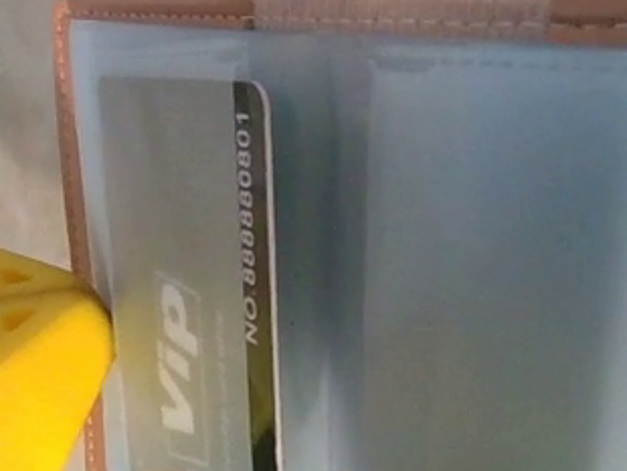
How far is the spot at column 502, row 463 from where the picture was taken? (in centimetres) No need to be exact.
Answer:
Maybe 9 centimetres.
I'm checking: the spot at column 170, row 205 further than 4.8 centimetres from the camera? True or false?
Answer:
True
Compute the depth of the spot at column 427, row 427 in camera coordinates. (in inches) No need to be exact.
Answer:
Its depth is about 4 inches.
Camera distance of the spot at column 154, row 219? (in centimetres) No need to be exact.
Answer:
About 12 centimetres from the camera.
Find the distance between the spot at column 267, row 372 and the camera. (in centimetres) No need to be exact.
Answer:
It's about 11 centimetres away.
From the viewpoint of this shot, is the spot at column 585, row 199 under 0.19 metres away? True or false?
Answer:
True
